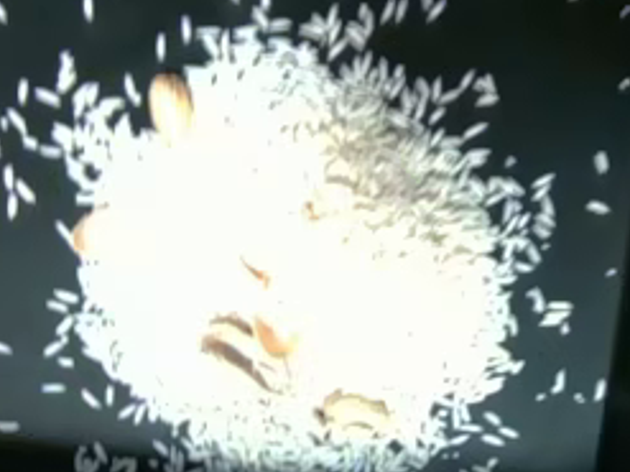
<question>quick q: the point at <360, 376> under 19 cm from the cam?</question>
<answer>No</answer>
<question>Could you estimate how far the point at <167, 294> is from the camera? Answer in a sentence.</question>
<answer>That's 25.2 cm.</answer>
<question>how far away is the point at <192, 29> from the camera in this shot
Answer in a sentence.</question>
<answer>The depth is 25.2 cm.</answer>
<question>Tell me the distance from the viewpoint to the point at <113, 72>. Answer in a sentence.</question>
<answer>That's 25.5 cm.</answer>
<question>depth of the point at <508, 442>
Tell me briefly.</question>
<answer>24.2 cm from the camera.</answer>
